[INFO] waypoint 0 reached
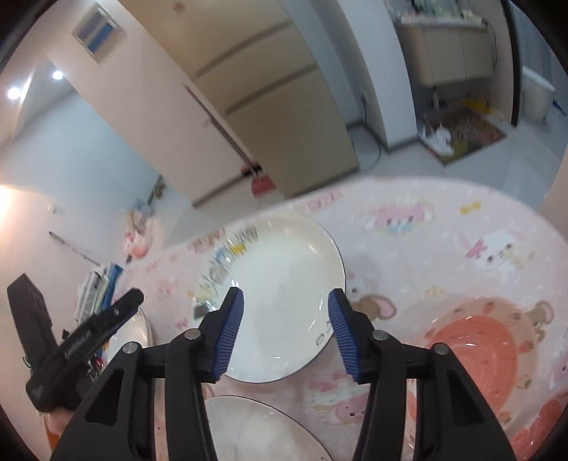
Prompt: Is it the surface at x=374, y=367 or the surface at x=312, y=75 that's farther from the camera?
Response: It's the surface at x=312, y=75.

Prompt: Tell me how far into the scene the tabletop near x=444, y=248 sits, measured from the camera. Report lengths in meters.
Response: Its depth is about 0.187 meters.

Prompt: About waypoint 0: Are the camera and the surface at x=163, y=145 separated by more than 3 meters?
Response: no

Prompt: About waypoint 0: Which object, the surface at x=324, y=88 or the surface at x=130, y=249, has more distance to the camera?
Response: The more distant is the surface at x=130, y=249.

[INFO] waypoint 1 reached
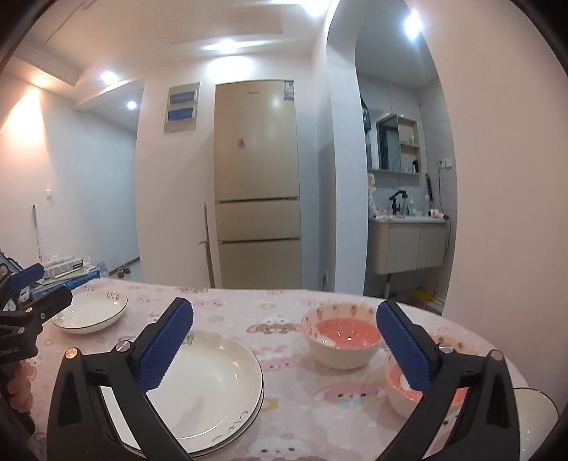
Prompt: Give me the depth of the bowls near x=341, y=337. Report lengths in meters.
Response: Estimated at 0.305 meters.

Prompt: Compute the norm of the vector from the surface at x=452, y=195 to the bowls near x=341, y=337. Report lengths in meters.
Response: My estimate is 2.006 meters.

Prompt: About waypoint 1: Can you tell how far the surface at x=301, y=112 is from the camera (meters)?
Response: The depth is 1.707 meters.

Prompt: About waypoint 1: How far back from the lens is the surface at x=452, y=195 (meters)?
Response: Its depth is about 1.550 meters.

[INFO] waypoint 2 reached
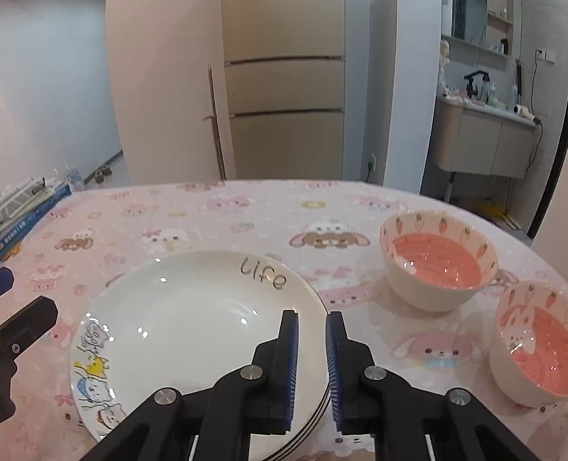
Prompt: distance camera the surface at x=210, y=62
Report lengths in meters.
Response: It's 1.255 meters away.

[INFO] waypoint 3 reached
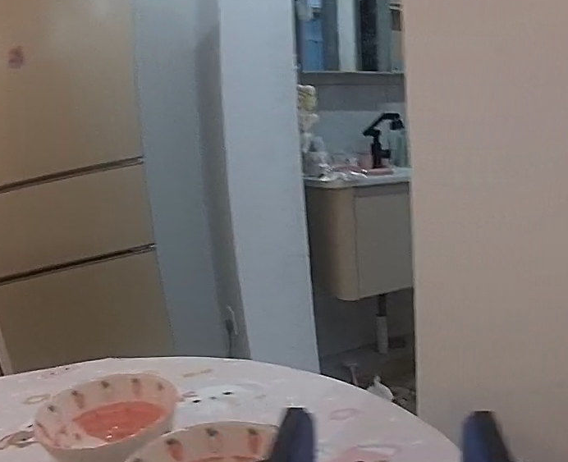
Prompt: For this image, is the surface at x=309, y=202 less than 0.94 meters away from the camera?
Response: no

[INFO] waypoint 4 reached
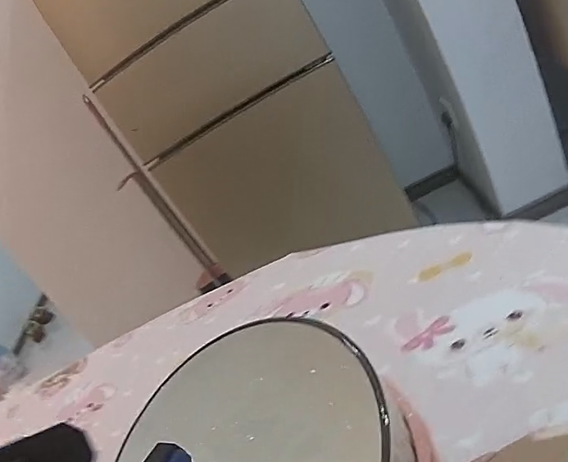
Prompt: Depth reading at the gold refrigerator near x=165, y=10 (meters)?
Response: Its depth is about 1.056 meters.

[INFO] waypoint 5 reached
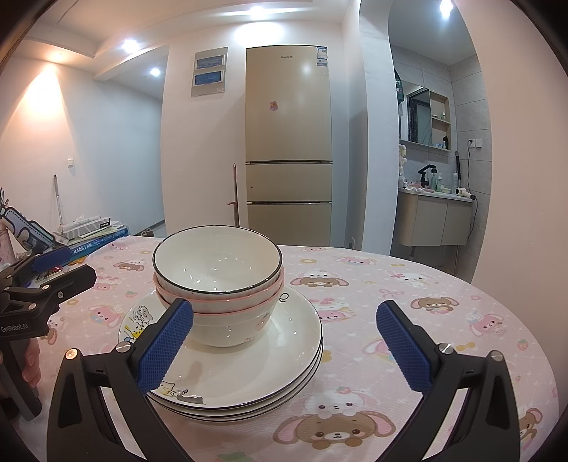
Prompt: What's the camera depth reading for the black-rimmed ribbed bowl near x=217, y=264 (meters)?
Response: The camera is 0.213 meters from the black-rimmed ribbed bowl near x=217, y=264.

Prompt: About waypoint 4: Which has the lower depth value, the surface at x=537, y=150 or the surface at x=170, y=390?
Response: I'd say the surface at x=170, y=390.

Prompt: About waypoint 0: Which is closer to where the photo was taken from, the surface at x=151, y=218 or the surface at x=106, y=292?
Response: The surface at x=106, y=292 sits closer.

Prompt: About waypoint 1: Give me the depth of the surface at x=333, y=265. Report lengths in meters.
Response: Roughly 1.513 meters from the viewpoint.

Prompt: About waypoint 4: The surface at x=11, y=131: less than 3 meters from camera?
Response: yes

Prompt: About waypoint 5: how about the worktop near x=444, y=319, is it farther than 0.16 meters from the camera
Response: yes

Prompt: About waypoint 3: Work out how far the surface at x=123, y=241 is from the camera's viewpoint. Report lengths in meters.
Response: About 1.388 meters from the camera.

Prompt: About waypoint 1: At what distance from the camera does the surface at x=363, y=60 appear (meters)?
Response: Around 1.468 meters.

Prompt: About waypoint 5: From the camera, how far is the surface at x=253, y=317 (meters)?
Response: Roughly 0.156 meters.

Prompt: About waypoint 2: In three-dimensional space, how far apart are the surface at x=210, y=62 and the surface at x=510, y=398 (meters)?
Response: That's roughly 1.623 meters.

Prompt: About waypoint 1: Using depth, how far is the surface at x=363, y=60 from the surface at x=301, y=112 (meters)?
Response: Just about 0.883 meters.

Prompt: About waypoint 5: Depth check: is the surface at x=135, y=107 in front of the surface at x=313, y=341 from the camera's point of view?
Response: no

